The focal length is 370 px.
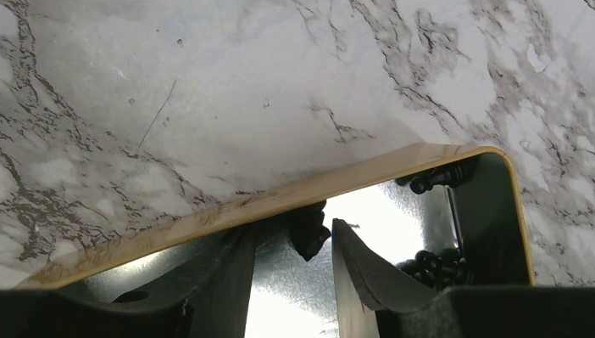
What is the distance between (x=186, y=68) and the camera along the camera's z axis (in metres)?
0.158

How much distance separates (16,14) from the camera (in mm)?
145

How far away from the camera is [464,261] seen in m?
0.181

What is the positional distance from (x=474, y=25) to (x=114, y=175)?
182 millimetres

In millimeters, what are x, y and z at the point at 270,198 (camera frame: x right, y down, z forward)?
(-10, 12, 147)

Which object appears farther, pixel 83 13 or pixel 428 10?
pixel 428 10

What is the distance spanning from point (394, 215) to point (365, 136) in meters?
0.042

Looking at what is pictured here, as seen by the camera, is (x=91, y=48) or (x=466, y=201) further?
(x=466, y=201)

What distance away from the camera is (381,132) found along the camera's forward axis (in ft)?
0.579

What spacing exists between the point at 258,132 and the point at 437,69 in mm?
94

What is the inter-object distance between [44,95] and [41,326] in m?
0.146

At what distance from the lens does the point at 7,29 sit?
5.69 inches

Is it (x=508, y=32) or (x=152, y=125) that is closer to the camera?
(x=152, y=125)

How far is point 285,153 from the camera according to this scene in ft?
0.553

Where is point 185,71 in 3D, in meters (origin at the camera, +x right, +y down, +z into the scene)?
(-0.047, -0.041, 0.158)

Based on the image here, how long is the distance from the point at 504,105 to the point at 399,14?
7.3cm

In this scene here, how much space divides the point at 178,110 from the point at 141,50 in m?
0.028

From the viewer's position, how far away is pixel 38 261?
0.154m

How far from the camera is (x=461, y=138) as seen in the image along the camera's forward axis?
185 millimetres

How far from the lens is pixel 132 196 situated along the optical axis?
15.8cm

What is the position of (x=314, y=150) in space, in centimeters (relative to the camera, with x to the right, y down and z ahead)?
(0.8, -0.8, 17.1)
